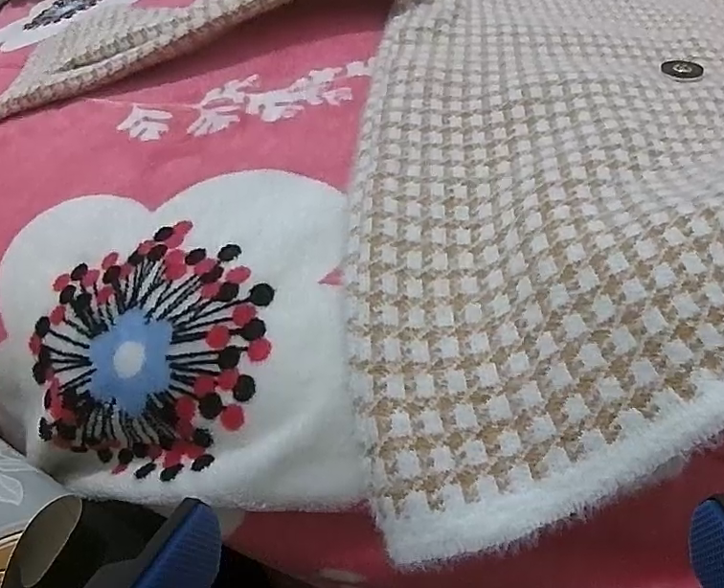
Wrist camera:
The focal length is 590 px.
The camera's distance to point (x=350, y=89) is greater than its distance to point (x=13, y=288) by 6.3 cm.
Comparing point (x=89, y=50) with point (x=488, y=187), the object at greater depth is point (x=89, y=50).
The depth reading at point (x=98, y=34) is 43.7 cm.
